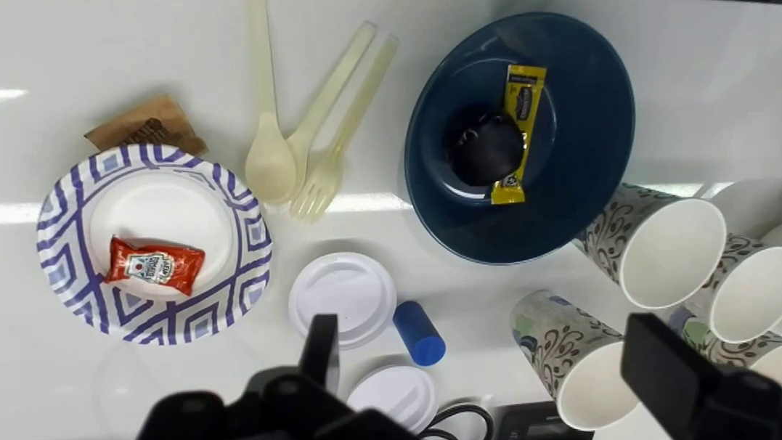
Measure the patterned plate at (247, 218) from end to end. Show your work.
Actual size ~ 14.6 cm
Opposite edges: (154, 144), (154, 344)
Apparent size = 344 - 144 = 200 px
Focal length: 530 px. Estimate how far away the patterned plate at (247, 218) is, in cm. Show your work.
Depth = focal length * actual size / apparent size = 530 * 14.6 / 200 = 38.7 cm
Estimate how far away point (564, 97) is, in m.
0.42
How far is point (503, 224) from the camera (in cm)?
43.9
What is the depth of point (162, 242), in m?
0.40
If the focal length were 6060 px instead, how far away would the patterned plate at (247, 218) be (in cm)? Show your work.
Depth = focal length * actual size / apparent size = 6060 * 14.6 / 200 = 442.4 cm
